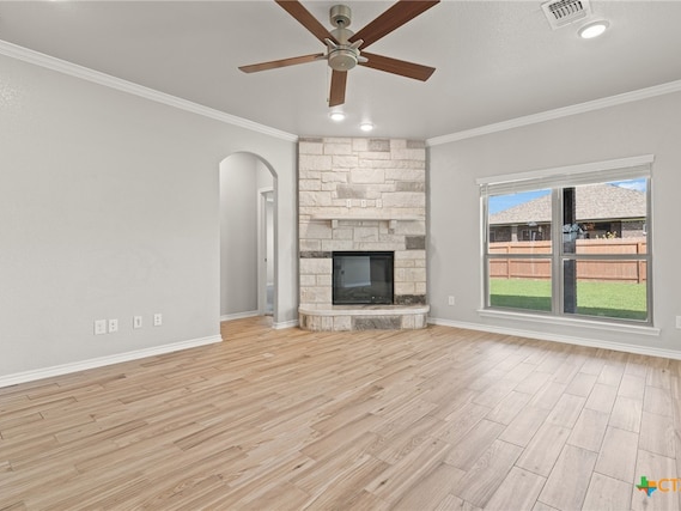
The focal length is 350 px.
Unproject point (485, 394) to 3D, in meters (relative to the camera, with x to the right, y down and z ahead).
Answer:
(1.07, 1.02, 2.56)

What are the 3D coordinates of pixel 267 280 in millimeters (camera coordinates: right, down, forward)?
(-1232, 427, 6056)

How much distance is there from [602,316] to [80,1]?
5.41 metres

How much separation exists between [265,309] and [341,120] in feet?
11.0

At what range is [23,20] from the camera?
2599 millimetres

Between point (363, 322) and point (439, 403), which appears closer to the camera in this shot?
point (439, 403)

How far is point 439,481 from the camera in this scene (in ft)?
5.26

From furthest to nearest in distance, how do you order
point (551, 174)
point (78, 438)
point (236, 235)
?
point (236, 235) > point (551, 174) > point (78, 438)

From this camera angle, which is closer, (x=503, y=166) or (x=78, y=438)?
(x=78, y=438)

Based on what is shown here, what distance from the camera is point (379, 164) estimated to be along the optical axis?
5.12 m

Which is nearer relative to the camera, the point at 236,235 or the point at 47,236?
the point at 47,236

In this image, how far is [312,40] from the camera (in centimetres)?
274

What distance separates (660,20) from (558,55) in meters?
0.64

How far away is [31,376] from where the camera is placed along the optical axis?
119 inches

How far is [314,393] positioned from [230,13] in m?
2.75

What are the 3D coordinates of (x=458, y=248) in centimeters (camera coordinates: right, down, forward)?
(168, -10, 490)

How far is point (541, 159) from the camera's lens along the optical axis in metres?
4.15

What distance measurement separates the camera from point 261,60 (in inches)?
120

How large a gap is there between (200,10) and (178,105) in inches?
66.3

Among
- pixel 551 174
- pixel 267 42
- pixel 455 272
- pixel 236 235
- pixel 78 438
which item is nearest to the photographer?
pixel 78 438

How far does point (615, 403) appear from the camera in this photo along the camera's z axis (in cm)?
235

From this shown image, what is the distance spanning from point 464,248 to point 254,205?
353 centimetres

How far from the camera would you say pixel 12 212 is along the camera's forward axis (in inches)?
115
